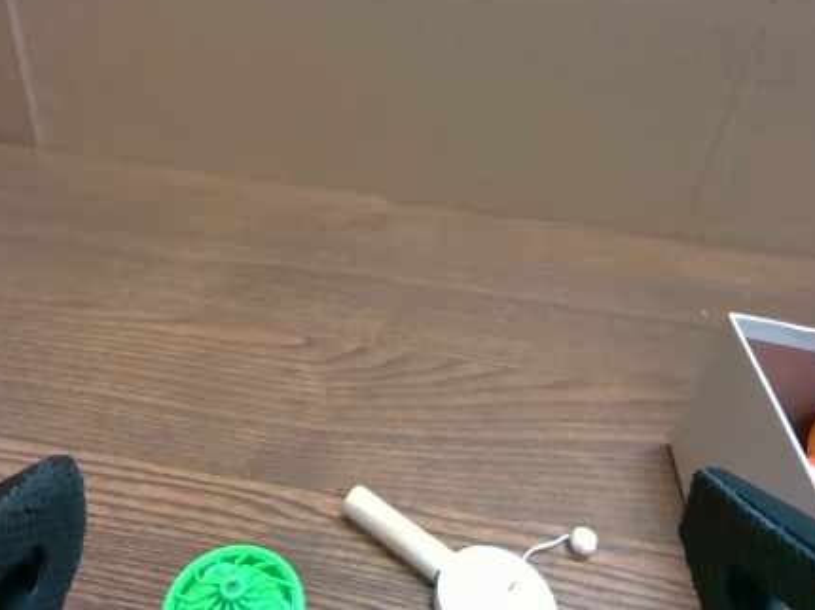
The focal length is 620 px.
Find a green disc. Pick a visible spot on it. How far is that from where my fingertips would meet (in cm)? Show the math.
Where the fingertips would meet: pixel (382, 488), depth ≈ 9.5 cm
Green disc: pixel (241, 578), depth ≈ 23.3 cm
Ahead = object depth - fingertip depth = 23.3 - 9.5 = 13.8 cm
Right of the fingertips ≈ -5.5 cm
Down from the fingertips ≈ 8.3 cm
Straight-line distance = sqrt(ahead^2 + right^2 + down^2) = sqrt(13.8^2 + (-5.5)^2 + 8.3^2) = 17.0 cm
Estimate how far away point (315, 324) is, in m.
0.421
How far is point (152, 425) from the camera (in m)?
0.326
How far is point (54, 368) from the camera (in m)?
0.355
